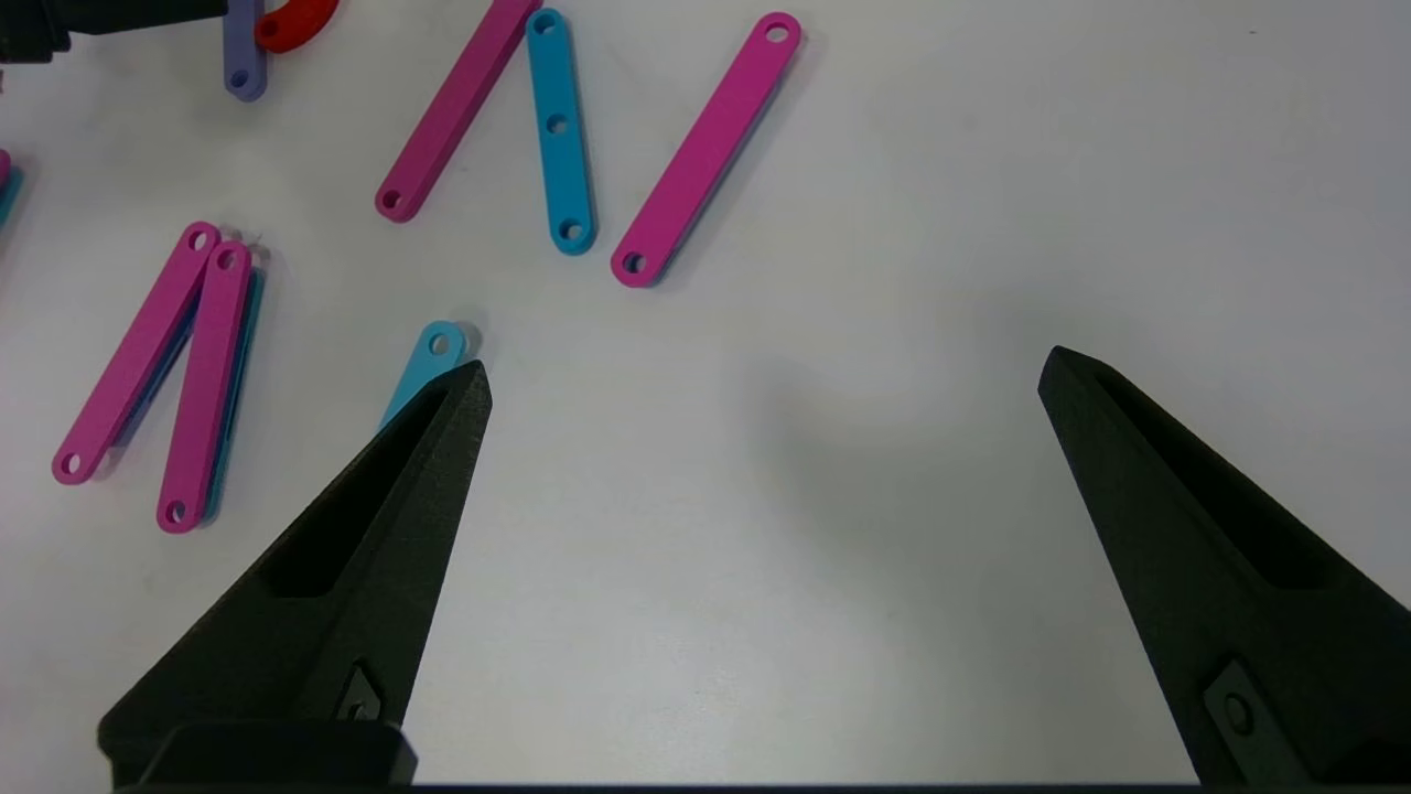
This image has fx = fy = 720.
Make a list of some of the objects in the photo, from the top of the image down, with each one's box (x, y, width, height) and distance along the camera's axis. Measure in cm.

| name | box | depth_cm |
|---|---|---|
| magenta plastic strip | [376, 0, 165, 223] | 31.6 |
| blue plastic strip | [224, 0, 43, 103] | 34.4 |
| blue plastic strip | [526, 9, 71, 247] | 29.9 |
| magenta plastic strip | [612, 12, 191, 276] | 28.4 |
| magenta plastic strip | [52, 223, 168, 262] | 31.8 |
| magenta plastic strip | [157, 240, 94, 294] | 31.2 |
| blue plastic strip | [379, 321, 88, 109] | 29.6 |

